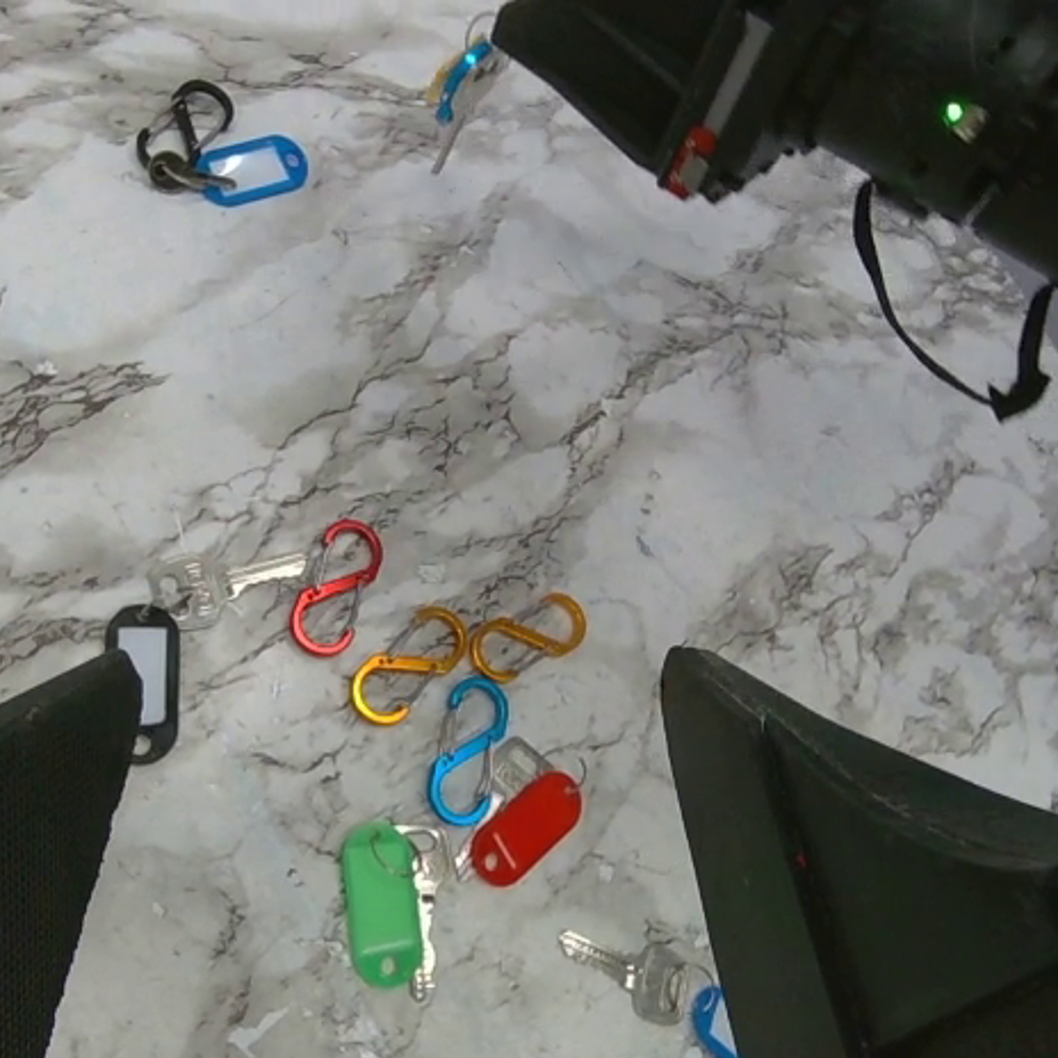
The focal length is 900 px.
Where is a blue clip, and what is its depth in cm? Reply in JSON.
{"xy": [484, 742], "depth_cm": 30.9}
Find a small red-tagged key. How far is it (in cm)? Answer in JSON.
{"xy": [509, 844], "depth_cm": 30.0}
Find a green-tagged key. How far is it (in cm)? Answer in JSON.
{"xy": [377, 860], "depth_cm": 27.9}
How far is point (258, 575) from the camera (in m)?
0.30
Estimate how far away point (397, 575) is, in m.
0.32
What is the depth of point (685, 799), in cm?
13.8
